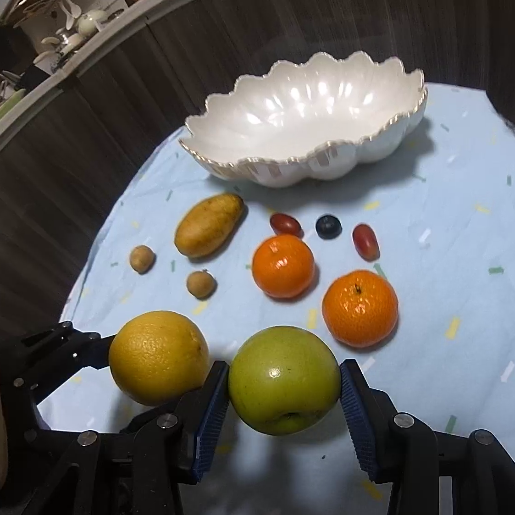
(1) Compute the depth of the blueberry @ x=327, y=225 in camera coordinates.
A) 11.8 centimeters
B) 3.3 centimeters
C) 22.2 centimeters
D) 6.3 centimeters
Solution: C
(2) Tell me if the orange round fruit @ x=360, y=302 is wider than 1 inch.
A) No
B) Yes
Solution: B
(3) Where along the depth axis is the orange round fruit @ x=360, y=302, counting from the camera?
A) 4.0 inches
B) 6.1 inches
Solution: B
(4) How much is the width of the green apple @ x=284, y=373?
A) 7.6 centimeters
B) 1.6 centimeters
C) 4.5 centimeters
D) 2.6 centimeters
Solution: C
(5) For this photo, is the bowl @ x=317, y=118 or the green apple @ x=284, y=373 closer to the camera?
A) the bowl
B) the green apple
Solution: B
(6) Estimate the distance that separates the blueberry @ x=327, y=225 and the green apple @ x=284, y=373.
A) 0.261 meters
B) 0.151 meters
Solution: B
